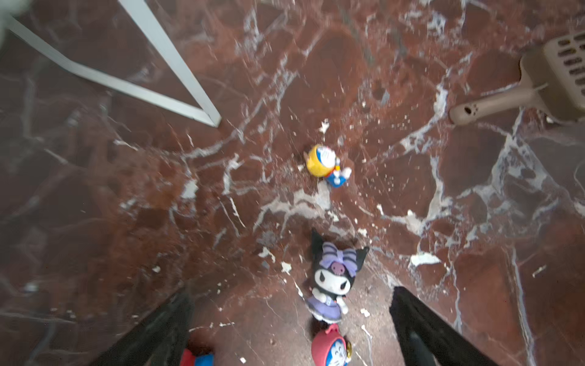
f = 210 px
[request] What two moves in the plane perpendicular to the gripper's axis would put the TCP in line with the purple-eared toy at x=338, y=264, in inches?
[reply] right 1.6 in, down 1.7 in
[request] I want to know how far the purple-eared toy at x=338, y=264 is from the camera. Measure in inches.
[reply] about 6.6 in
